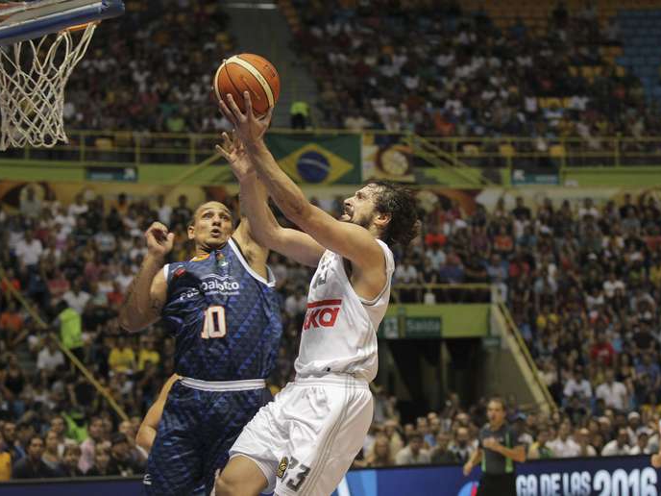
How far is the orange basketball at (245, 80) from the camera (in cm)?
527.7
